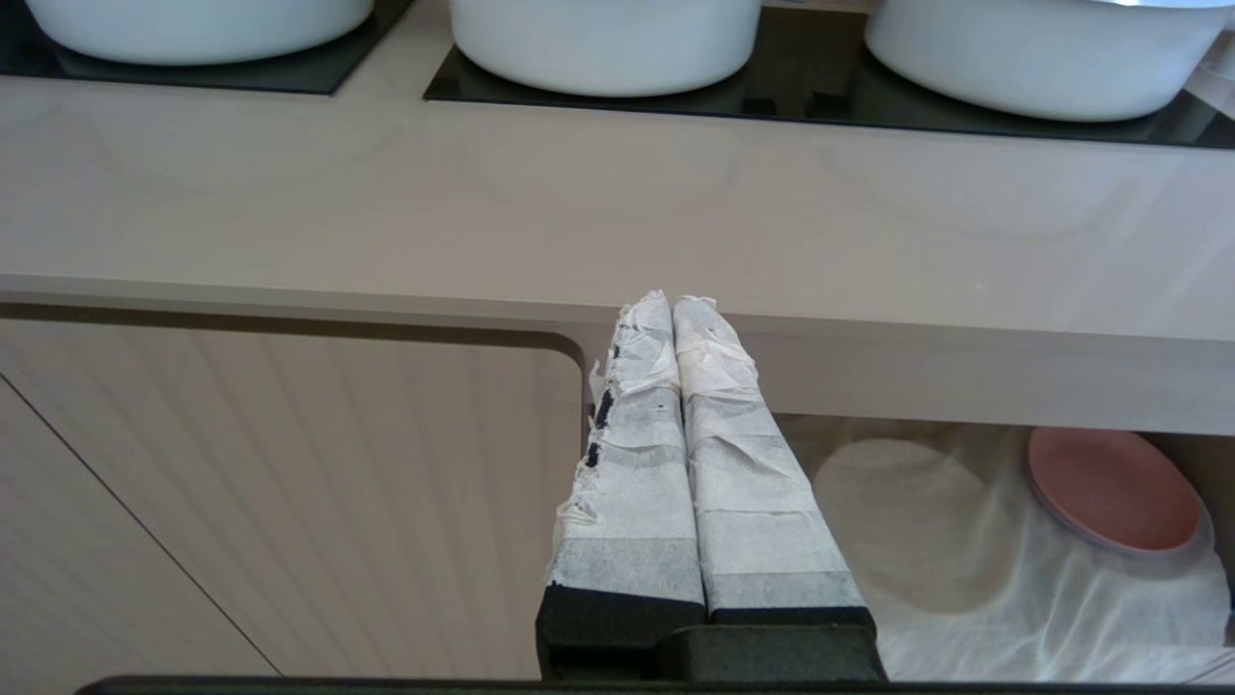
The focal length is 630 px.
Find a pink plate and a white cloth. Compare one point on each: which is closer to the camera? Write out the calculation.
Pink plate: pixel (1112, 486), depth ≈ 81.5 cm
White cloth: pixel (1005, 601), depth ≈ 71.5 cm
Comparison: 71.5 < 81.5
Closer: white cloth
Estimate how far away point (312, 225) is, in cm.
43.6
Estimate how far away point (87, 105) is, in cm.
55.3
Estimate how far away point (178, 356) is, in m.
0.43
